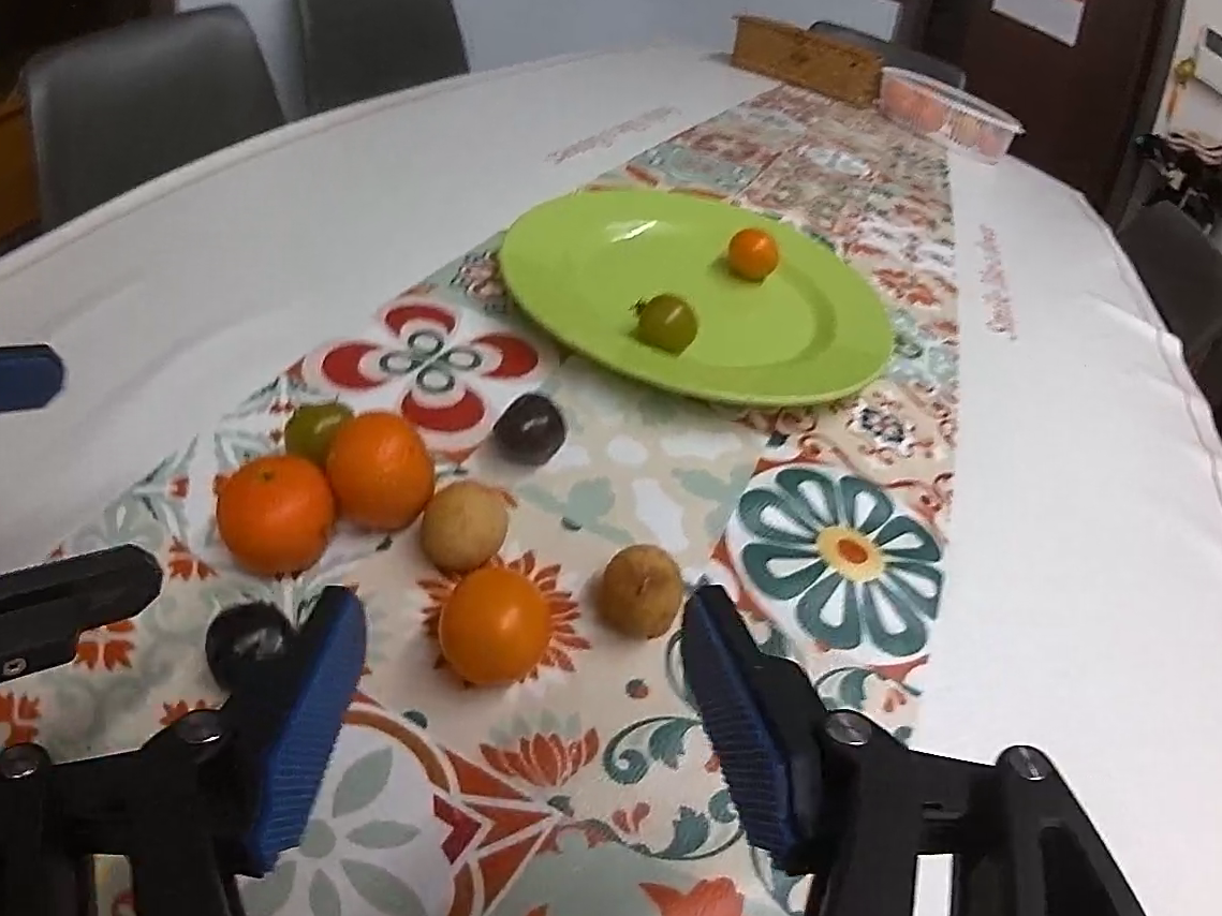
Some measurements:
Side to side, the width of the small orange @ x=492, y=629 is about 0.03 meters.
The green plate and the small orange @ x=492, y=629 differ in depth, and the closer of them is the small orange.
Seen from the camera, the smooth orange fruit @ x=278, y=503 lies at a depth of 0.19 meters.
The green plate @ x=809, y=334 and the small orange @ x=492, y=629 are 0.25 meters apart.
The distance between the lens and the brown fruit @ x=642, y=590 is 0.19 meters.
